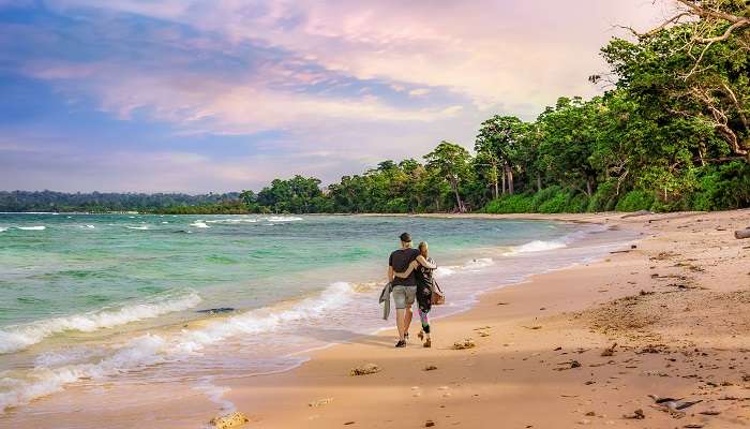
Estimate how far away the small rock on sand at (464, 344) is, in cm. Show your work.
Edges: (452, 345), (475, 342)
Actual size ≈ 32.5 cm
Size in pixels = √((475 − 452)² + (345 − 342)²) = 23 px
Focal length ≈ 580 px
Distance = focal length × actual size / size in pixels = 580 × 32.5 / 23 = 819.6 cm
